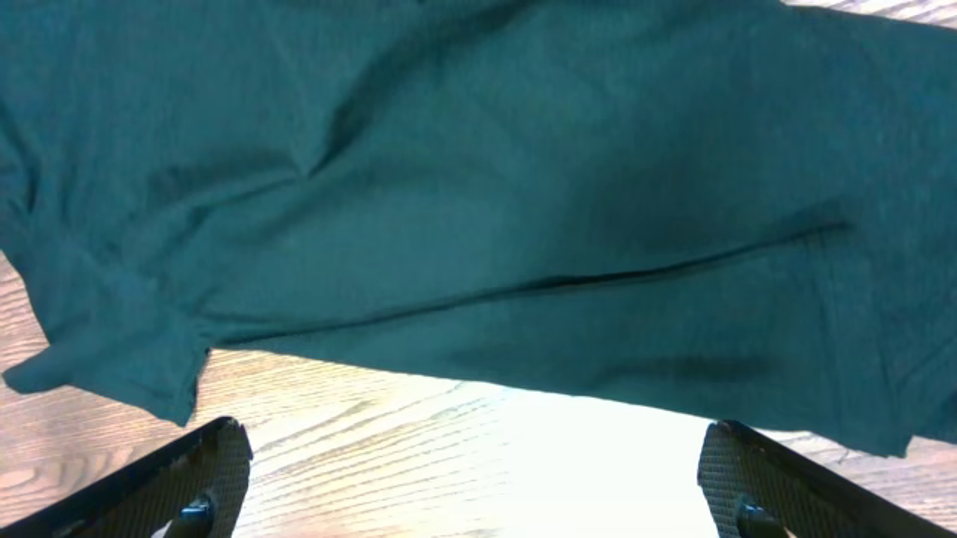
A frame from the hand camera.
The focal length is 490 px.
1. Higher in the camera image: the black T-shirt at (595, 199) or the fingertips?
the black T-shirt at (595, 199)
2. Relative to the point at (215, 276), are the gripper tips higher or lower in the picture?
lower
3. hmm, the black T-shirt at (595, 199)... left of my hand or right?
right
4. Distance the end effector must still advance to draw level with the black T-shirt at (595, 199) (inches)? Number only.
6.6
